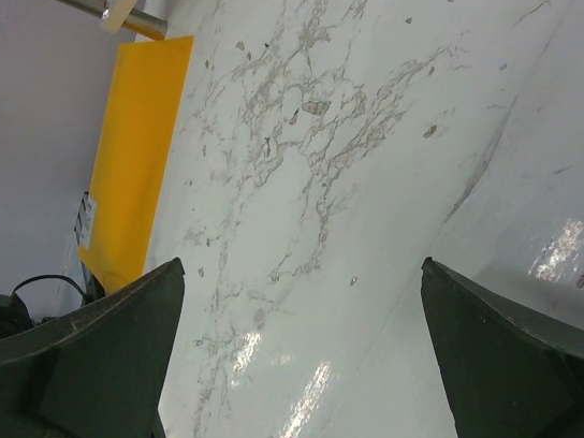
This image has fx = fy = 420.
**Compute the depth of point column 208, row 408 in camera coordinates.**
About 30.4 centimeters.

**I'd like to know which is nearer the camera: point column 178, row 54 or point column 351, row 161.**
Point column 351, row 161.

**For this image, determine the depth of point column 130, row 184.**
About 50.0 centimeters.

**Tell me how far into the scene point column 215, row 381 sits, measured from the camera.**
About 30.2 centimeters.

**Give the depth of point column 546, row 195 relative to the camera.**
About 13.8 centimeters.

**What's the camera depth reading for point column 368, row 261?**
About 19.9 centimeters.

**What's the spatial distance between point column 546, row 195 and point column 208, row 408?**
About 26.4 centimeters.

